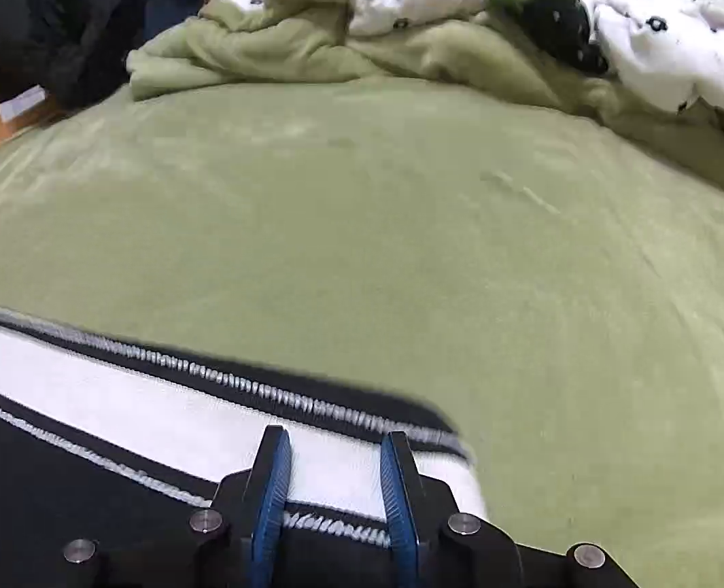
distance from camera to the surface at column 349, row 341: 0.20 metres
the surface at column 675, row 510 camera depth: 0.13 metres
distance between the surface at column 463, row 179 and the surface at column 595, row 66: 0.32 metres
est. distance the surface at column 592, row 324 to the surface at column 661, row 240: 0.14 metres
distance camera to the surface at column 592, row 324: 0.21 metres
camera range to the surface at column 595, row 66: 0.42 metres
